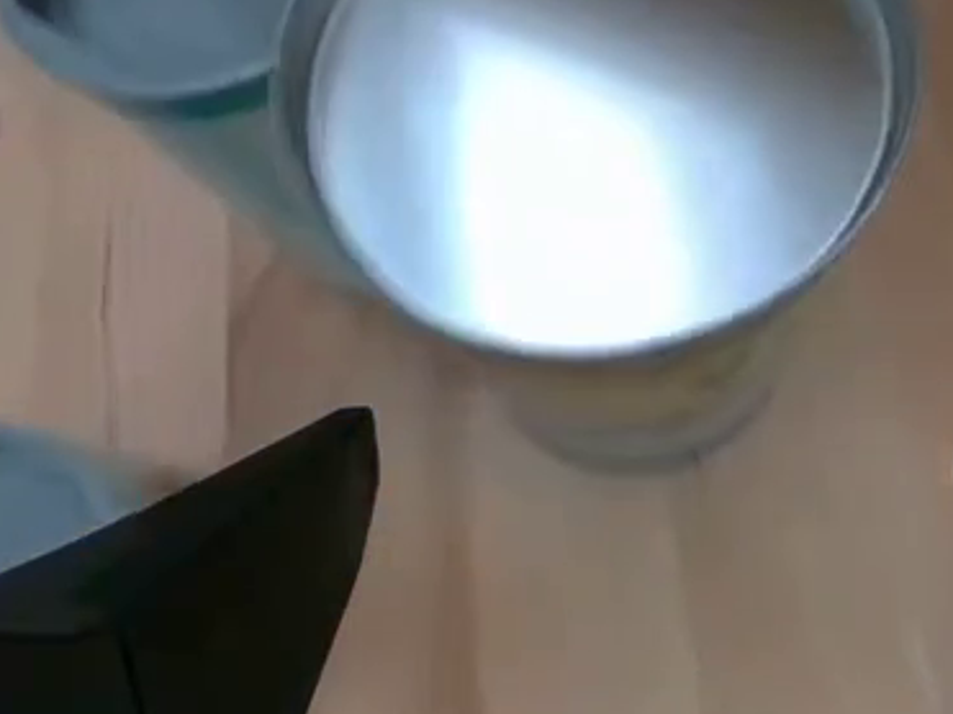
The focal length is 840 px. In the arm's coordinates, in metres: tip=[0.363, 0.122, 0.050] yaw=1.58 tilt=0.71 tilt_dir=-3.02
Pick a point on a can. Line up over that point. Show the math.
Can: at (604, 165)
Where the gripper would land: (679, 438)
Gap right in the image ≈ -0.006 m
Gap up in the image ≈ 0.021 m
Image right, in the arm's axes = (cos(yaw), sin(yaw)) = (cos(1.58), sin(1.58)) = (-0.009, 1.000)
Image up, in the arm's axes = (-sin(yaw), cos(yaw)) = (-1.000, -0.009)
Move = gap right × image right + gap up × image up = -0.006 × (-0.009, 1.000) + 0.021 × (-1.000, -0.009) = (-0.021, -0.006) m
New position = tip + move = (0.363, 0.122) + (-0.021, -0.006) = (0.342, 0.116) m
Length of the move = √((-0.021)² + (-0.006)²) = 0.022 m
Lined up before moving (within 0.02 m)? 0.022 ≥ 0.02, so no
